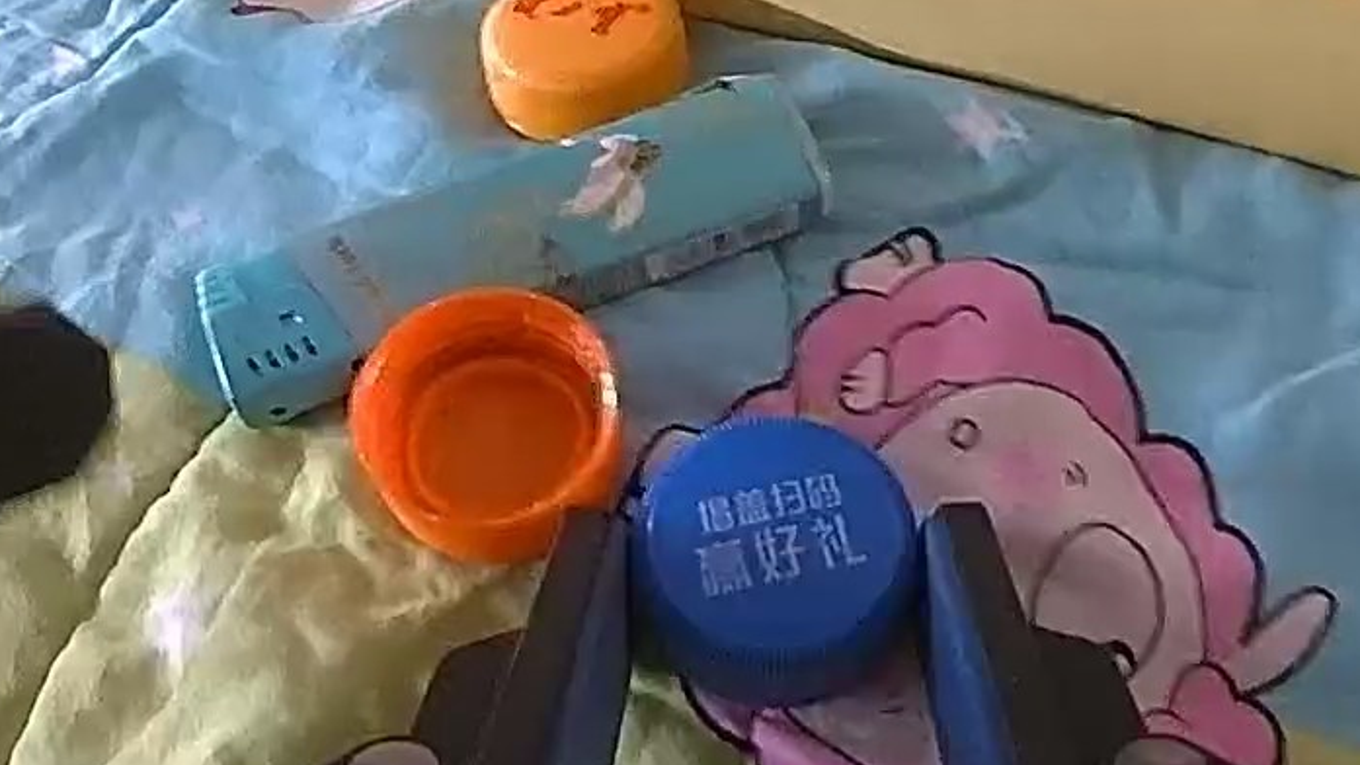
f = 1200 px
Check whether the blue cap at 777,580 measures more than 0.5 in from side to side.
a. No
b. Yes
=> b. Yes
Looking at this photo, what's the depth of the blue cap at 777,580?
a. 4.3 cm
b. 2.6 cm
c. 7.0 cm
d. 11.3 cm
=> d. 11.3 cm
